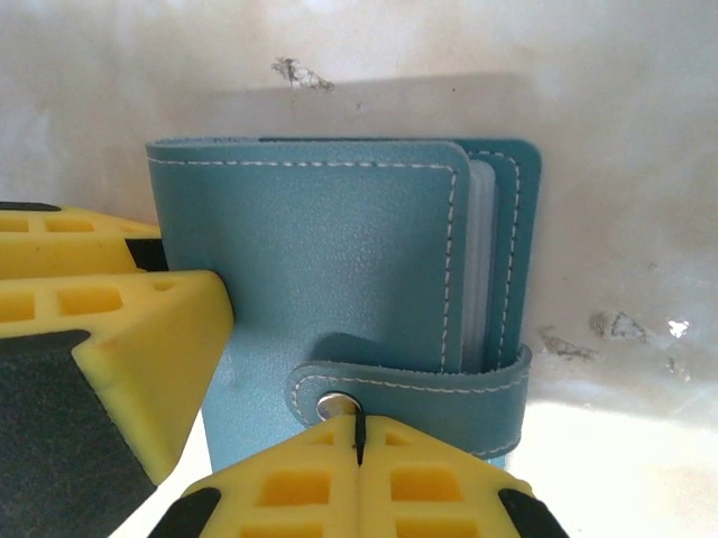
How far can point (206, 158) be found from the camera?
8.5cm

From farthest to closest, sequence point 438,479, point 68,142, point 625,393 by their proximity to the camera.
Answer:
1. point 68,142
2. point 625,393
3. point 438,479

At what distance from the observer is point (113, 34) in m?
0.100

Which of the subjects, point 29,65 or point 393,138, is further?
point 29,65

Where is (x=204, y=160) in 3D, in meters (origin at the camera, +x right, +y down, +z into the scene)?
(-0.030, -0.022, 0.086)

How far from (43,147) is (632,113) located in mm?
142

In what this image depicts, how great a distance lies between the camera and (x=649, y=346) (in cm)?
8.8

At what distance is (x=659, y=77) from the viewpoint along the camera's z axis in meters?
0.071

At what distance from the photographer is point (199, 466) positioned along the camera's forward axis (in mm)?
154

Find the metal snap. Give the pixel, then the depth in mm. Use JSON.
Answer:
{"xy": [331, 405], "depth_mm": 93}

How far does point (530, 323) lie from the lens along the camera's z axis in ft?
0.309

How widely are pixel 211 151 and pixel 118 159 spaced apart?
1.81 inches

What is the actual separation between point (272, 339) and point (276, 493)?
0.109ft

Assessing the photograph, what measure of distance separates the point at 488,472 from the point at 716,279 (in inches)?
2.17

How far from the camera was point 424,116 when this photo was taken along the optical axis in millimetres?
85

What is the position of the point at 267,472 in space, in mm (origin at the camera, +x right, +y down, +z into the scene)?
(-14, 31, 69)

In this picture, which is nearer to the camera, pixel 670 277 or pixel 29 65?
pixel 670 277

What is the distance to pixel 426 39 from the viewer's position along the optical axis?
8.0 cm
